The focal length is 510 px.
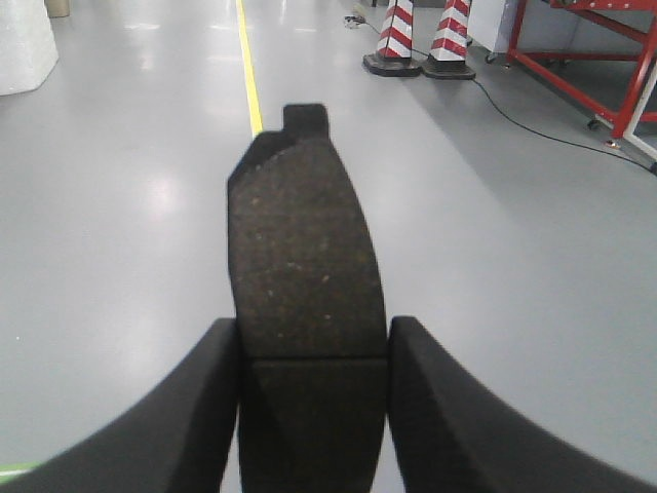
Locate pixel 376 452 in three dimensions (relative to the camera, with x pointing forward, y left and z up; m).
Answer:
(0.121, -0.015, -0.054)

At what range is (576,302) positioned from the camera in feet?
5.37

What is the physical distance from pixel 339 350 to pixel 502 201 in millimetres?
2178

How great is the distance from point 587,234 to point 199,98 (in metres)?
2.08

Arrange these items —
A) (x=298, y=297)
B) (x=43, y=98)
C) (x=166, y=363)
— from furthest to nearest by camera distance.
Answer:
(x=43, y=98), (x=166, y=363), (x=298, y=297)

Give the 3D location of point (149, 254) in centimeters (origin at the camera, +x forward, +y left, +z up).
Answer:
(171.8, 55.9, -9.9)

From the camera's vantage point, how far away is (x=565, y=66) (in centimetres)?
378.1

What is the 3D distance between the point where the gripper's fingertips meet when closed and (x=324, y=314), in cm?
1.3

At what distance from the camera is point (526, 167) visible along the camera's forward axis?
2.41 meters

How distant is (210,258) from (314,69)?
2.10 metres

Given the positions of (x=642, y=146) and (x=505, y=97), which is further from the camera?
(x=505, y=97)

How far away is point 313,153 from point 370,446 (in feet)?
0.23

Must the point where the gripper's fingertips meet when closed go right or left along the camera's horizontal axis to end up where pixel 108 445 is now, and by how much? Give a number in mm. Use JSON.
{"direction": "left", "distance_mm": 28}

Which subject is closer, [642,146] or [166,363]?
[166,363]

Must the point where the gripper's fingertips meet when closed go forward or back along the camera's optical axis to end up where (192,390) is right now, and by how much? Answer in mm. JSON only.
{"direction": "back", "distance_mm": 37}

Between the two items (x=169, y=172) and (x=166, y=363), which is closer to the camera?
(x=166, y=363)

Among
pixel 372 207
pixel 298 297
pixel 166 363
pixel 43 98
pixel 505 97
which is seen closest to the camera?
pixel 298 297

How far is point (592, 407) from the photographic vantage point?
131.2 cm

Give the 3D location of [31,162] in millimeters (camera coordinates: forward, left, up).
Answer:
(2175, 1207, 265)

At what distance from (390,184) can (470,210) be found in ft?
1.16

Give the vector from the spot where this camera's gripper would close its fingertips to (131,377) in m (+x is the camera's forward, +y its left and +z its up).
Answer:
(1.191, 0.470, -0.362)

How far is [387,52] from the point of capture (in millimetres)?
3400

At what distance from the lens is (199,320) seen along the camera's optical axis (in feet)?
4.87

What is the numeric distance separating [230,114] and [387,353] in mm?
2705

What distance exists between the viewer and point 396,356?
0.358ft

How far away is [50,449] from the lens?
44.73 inches

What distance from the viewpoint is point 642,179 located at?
2.37 m
